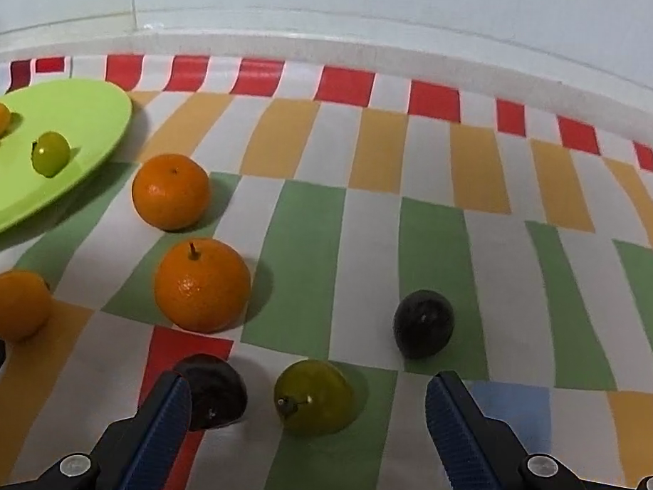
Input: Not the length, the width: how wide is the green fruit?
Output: Probably around 1.1 inches.
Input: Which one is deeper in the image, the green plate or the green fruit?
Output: Looks like the green plate.
